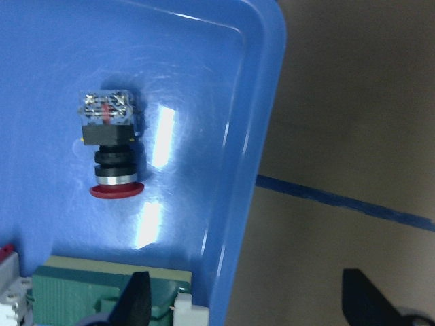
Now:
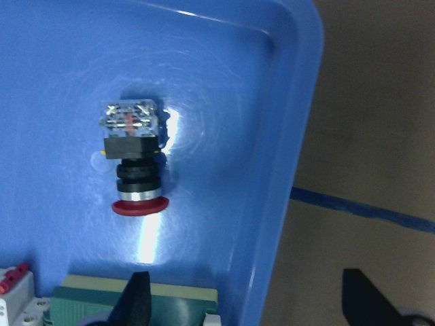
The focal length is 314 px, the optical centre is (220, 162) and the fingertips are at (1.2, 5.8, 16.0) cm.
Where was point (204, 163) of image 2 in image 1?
[178, 151]
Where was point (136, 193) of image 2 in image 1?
[112, 177]
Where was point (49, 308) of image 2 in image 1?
[32, 286]
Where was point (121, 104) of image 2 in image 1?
[98, 93]
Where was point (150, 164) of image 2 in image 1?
[125, 150]
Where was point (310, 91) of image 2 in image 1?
[273, 87]
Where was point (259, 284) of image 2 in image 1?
[227, 268]
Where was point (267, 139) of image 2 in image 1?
[235, 132]
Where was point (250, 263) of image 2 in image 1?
[219, 249]
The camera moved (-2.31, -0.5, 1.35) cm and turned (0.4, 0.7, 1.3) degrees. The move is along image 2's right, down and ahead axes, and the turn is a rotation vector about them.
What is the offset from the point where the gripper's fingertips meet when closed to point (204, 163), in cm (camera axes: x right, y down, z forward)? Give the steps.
Same point in image 1: (178, 151)
Lens distortion: small
Without the rotation = (178, 151) rotated by (-0.4, -0.7, -1.3) degrees = (174, 154)
Parallax in x = 174 - 204 = -30 px
Pixels from centre = 174 - 220 = -46 px
Depth = (focal length * move right - pixels from centre * move ahead) / parallax = (314 * (-2.31) - (-46) * 1.35) / (-30) = (-725.34 - (-62.1)) / (-30) = -663.24 / (-30) = 22.1 cm
Right of the camera = (x - centre x) * depth / focal length = (204 - 220) * 22.1 / 314 = -1.1 cm
Down from the camera = (y - centre y) * depth / focal length = (163 - 162) * 22.1 / 314 = 0.1 cm
Offset = (right, down, depth) - fingertips = (-1.1, 0.1, 22.1) - (1.2, 5.8, 16.0) = (-2.3, -5.7, 6.1) cm
Between the fingers? no
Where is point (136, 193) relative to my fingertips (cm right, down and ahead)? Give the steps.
Same point in image 1: (112, 177)
Lens distortion: small
Without the rotation = (112, 177) rotated by (-0.4, -0.7, -1.3) degrees = (108, 182)
Parallax in x = 108 - 136 = -28 px
Pixels from centre = 108 - 220 = -112 px
Depth = (focal length * move right - pixels from centre * move ahead) / parallax = (314 * (-2.31) - (-112) * 1.35) / (-28) = (-725.34 - (-151.2)) / (-28) = -574.14 / (-28) = 20.5 cm
Right of the camera = (x - centre x) * depth / focal length = (136 - 220) * 20.5 / 314 = -5.5 cm
Down from the camera = (y - centre y) * depth / focal length = (193 - 162) * 20.5 / 314 = 2.0 cm
Offset = (right, down, depth) - fingertips = (-5.5, 2.0, 20.5) - (1.2, 5.8, 16.0) = (-6.7, -3.8, 4.5) cm
Between the fingers? no
